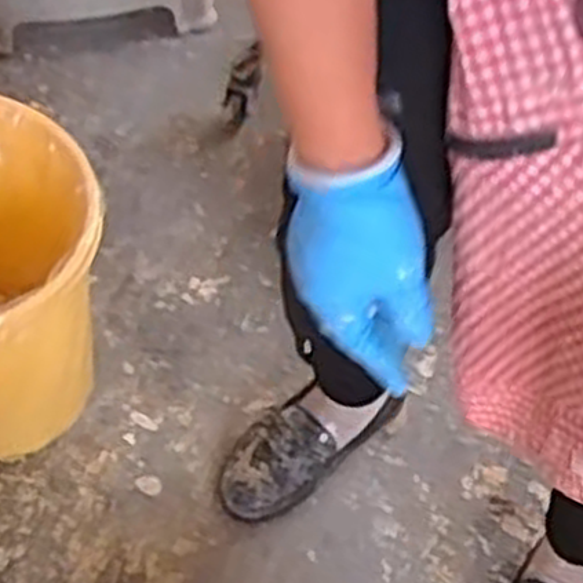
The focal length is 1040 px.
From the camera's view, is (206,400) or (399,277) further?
(206,400)

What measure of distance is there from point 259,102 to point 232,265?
8.61 inches

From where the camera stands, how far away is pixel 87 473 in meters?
1.02

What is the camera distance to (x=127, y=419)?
1055mm

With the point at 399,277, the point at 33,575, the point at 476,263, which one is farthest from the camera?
the point at 33,575

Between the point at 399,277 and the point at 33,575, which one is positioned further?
the point at 33,575

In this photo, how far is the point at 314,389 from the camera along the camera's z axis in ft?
3.30

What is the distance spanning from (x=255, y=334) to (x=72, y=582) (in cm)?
32.2

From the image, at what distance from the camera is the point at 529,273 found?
2.138 feet

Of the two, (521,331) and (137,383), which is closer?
(521,331)

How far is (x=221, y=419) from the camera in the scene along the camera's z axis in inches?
41.84

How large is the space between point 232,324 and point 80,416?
0.618ft

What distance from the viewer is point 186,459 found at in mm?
1037

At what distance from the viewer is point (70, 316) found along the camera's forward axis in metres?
0.89

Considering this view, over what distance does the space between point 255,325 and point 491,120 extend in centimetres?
57.6

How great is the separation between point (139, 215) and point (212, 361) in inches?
7.64

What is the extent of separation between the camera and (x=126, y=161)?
1.23m

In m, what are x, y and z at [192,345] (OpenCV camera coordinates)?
(-0.104, 0.058, 1.108)

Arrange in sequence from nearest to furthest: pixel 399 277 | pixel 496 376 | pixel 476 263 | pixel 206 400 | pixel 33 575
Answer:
1. pixel 399 277
2. pixel 476 263
3. pixel 496 376
4. pixel 33 575
5. pixel 206 400

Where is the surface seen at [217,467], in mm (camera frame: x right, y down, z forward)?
(-75, 178, 1038)

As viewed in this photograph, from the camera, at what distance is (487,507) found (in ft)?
3.34

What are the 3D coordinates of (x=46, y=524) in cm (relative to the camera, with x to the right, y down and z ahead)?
(-23.5, 22.3, 98.7)

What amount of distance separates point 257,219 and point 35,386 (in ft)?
1.29
